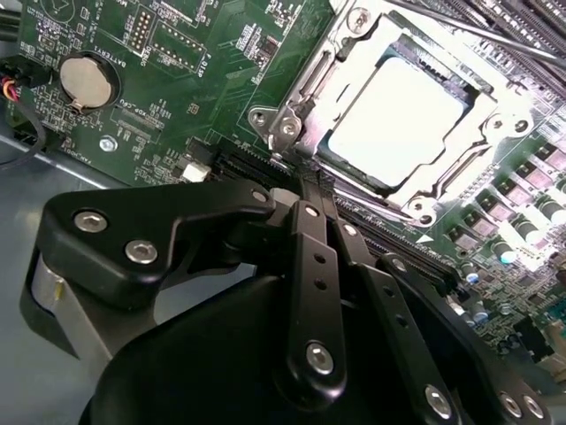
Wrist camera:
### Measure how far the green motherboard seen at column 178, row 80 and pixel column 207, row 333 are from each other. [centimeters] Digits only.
11.1

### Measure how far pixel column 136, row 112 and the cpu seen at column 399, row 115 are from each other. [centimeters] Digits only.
10.9

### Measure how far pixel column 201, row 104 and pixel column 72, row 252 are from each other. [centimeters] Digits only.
9.6

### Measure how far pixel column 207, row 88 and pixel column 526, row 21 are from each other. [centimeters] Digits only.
12.0

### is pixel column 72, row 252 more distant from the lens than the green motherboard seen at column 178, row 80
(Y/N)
N

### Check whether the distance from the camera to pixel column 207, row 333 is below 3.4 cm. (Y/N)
N

